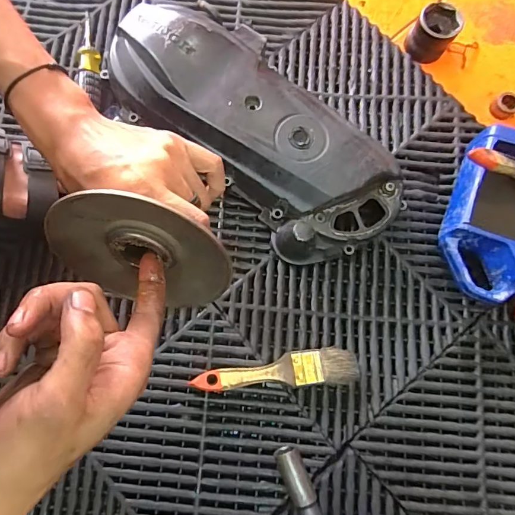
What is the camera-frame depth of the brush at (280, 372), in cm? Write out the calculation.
Opposite edges: (194, 377), (359, 366)
Real size across the view ≈ 18.0 cm
Size in the image = √((359 - 194)² + (377 - 366)²) = 165 px
Focal length ≈ 420 px
Distance = focal length · real size / size in the image = 420 · 18.0 / 165 = 45.8 cm
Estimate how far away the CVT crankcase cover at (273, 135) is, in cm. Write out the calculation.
Opposite edges: (127, 13), (376, 236)
Real size across the view ≈ 38.8 cm
Size in the image = √((376 - 127)² + (236 - 13)²) = 334 px
Distance = focal length · real size / size in the image = 420 · 38.8 / 334 = 48.8 cm
